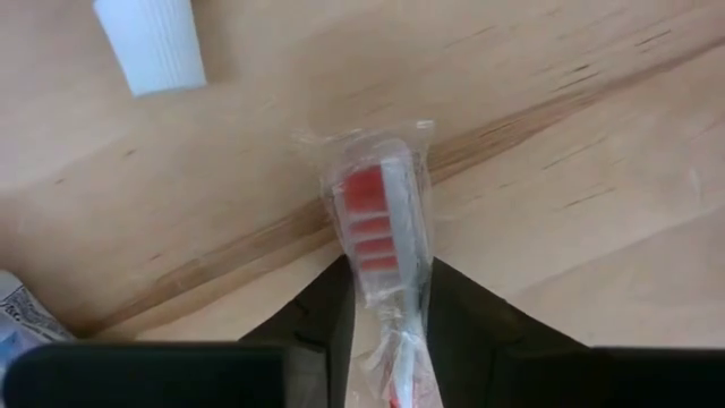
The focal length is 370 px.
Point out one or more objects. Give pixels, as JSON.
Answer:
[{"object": "clear wrapper", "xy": [374, 210]}]

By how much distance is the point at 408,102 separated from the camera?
0.092 m

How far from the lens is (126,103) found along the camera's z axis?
0.088m

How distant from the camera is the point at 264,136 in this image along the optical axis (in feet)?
0.304

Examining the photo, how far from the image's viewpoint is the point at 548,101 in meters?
0.094

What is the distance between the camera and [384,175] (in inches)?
3.53

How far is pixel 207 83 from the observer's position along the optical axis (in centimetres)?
8.6

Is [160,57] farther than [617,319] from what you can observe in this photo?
No

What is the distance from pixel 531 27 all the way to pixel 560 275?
7.3 cm

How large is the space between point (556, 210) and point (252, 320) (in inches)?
3.83

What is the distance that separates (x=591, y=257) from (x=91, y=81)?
0.474 ft

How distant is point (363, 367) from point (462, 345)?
52mm

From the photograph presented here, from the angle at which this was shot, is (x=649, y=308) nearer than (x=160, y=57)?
No

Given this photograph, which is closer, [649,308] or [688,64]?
[688,64]

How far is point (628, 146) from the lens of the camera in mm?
100

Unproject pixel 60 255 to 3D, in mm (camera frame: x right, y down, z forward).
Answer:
(-84, 13, 103)

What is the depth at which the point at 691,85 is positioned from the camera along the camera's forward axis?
0.095 metres

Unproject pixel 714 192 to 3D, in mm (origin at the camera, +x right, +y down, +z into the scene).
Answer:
(103, -5, 106)
